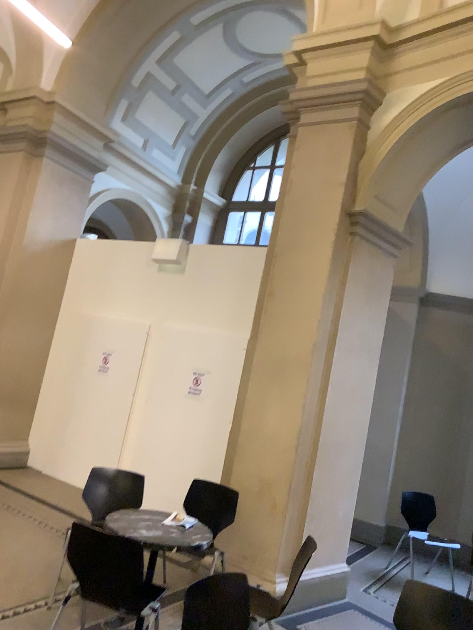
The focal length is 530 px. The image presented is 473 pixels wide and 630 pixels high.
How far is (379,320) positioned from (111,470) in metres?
2.59

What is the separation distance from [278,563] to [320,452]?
89 centimetres

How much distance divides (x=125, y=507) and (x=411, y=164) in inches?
142

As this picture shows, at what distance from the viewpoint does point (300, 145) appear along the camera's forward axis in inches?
183

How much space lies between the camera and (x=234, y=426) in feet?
14.8

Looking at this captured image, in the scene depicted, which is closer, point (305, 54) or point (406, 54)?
point (406, 54)

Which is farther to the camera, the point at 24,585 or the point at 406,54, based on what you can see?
the point at 406,54

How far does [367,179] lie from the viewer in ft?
14.3

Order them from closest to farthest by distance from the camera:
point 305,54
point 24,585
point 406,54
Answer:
point 24,585 → point 406,54 → point 305,54

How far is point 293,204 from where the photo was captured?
181 inches

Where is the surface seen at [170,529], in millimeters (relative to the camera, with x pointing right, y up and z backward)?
(-397, -1270, -3090)

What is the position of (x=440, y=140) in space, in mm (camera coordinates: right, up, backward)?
(1688, 1437, -4363)

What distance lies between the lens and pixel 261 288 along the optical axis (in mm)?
4633

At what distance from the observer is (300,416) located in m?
4.08

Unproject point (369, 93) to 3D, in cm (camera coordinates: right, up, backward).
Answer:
(110, 184, -440)

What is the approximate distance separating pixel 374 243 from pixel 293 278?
2.75 ft

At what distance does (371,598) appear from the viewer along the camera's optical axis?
178 inches

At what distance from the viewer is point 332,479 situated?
4383 millimetres

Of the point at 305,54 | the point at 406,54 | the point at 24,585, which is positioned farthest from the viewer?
the point at 305,54

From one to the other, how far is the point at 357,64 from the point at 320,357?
250 cm

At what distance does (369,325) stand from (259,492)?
168cm

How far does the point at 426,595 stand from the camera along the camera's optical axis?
2.71m
